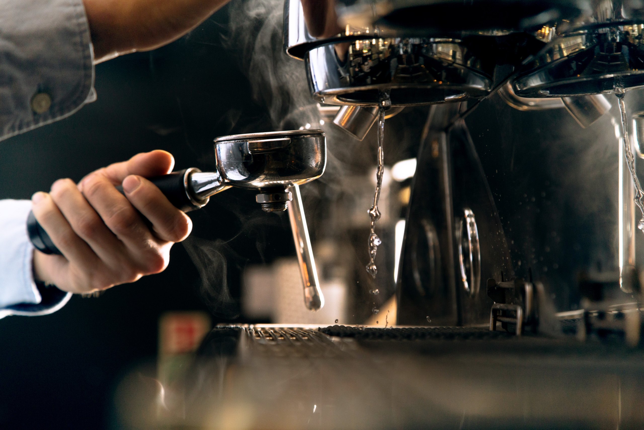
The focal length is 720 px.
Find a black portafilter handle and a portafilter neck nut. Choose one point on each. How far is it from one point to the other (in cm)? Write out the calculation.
Black portafilter handle: at (163, 183), depth ≈ 47.4 cm
Portafilter neck nut: at (274, 200), depth ≈ 42.9 cm
Offset across the image ≈ 7.7 cm
Depth offset = 47.4 - 42.9 = 4.5 cm
Straight-line distance = sqrt(offset across the image^2 + depth offset^2) = sqrt(7.7^2 + 4.5^2) = 8.9 cm
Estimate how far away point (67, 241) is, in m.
0.48
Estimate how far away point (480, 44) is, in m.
0.39
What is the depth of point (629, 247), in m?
0.42
